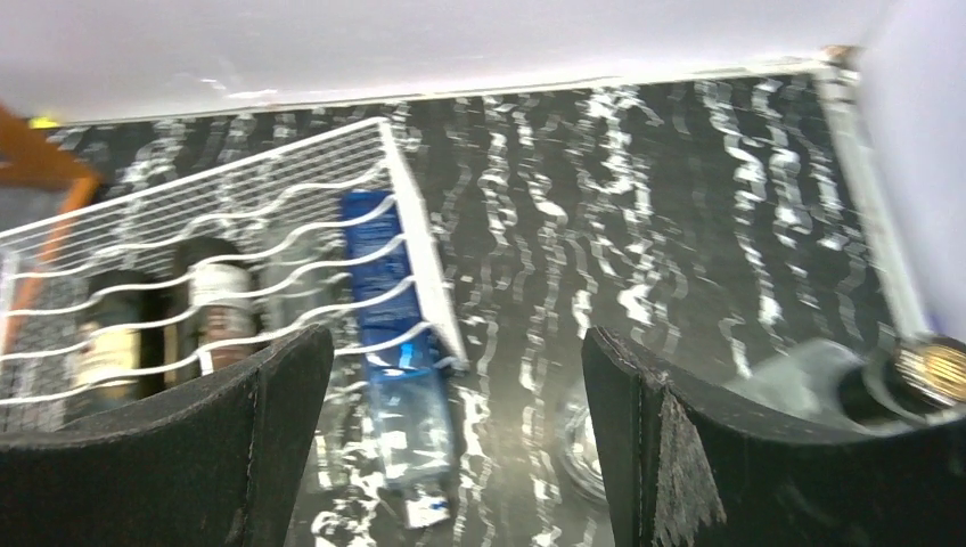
Euclidean distance, fingertips → the bottle seen at (122, 350)? (Unit: cm) Number only. 45.0
